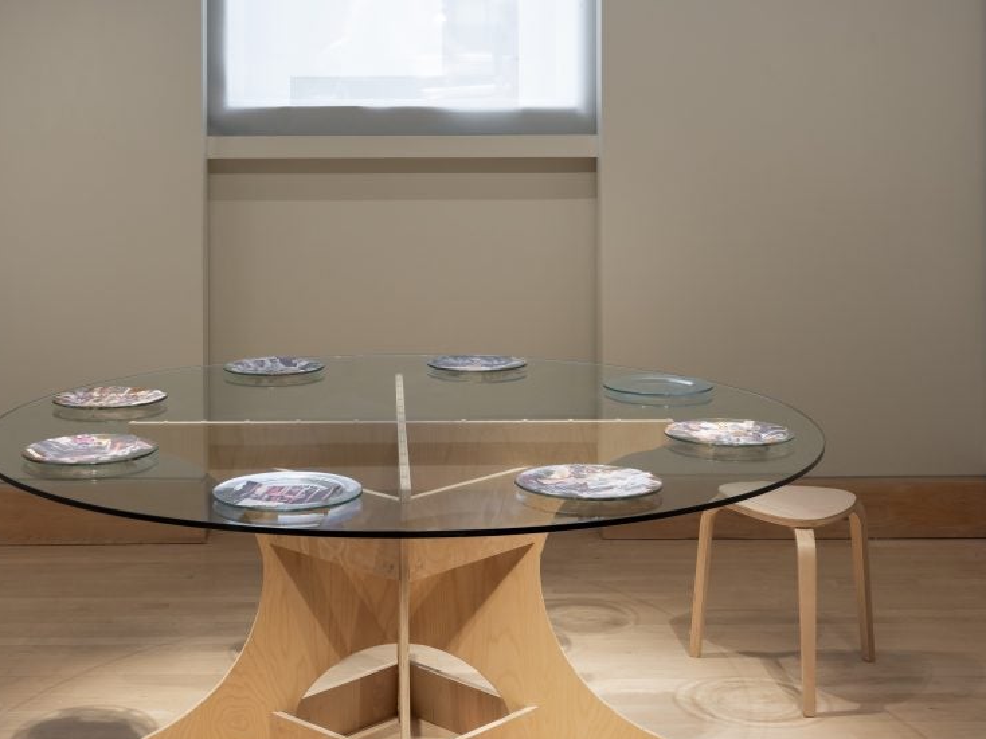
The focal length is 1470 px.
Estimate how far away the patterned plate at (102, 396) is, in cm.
294.9
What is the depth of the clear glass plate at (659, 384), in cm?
314.6
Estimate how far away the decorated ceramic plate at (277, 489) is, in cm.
219.3
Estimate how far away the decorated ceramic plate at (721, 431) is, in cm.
259.0
